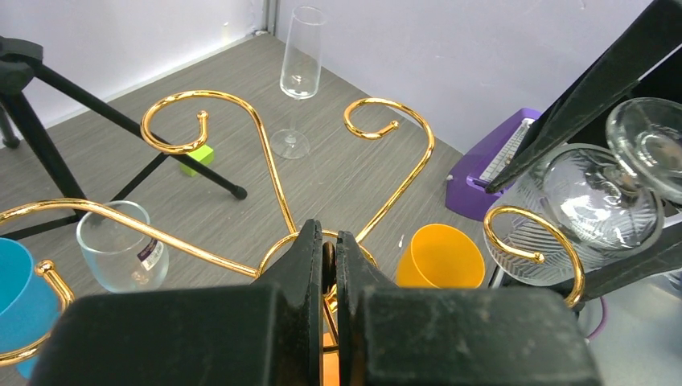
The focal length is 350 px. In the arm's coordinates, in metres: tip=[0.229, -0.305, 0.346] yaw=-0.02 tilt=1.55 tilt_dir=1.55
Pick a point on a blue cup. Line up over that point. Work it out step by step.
Blue cup: pixel (29, 303)
Where the gripper would land: below the picture
Offset right in the picture ≈ -0.211 m
Offset up in the picture ≈ 0.027 m
Picture right, in the arm's axes = (cos(yaw), sin(yaw)) = (cos(-0.02), sin(-0.02)) = (1.000, -0.020)
Picture up, in the arm's axes = (-sin(yaw), cos(yaw)) = (0.020, 1.000)
Move = offset right × picture right + offset up × picture up = -0.211 × (1.000, -0.020) + 0.027 × (0.020, 1.000) = (-0.210, 0.031) m
Goal = tip + move = (0.229, -0.305) + (-0.210, 0.031) = (0.019, -0.274) m
Length of the move = √((-0.210)² + 0.031²) = 0.212 m
Lined up before the move (within 0.02 m)? 0.212 ≥ 0.02, so no
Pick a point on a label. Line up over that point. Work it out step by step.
Label: pixel (149, 255)
Where the gripper would land: below the picture
Offset right in the picture ≈ -0.119 m
Offset up in the picture ≈ 0.055 m
Picture right, in the arm's axes = (cos(yaw), sin(yaw)) = (cos(-0.02), sin(-0.02)) = (1.000, -0.020)
Picture up, in the arm's axes = (-sin(yaw), cos(yaw)) = (0.020, 1.000)
Move = offset right × picture right + offset up × picture up = -0.119 × (1.000, -0.020) + 0.055 × (0.020, 1.000) = (-0.118, 0.057) m
Goal = tip + move = (0.229, -0.305) + (-0.118, 0.057) = (0.111, -0.248) m
Length of the move = √((-0.118)² + 0.057²) = 0.131 m
Lined up before the move (within 0.02 m)? 0.131 ≥ 0.02, so no
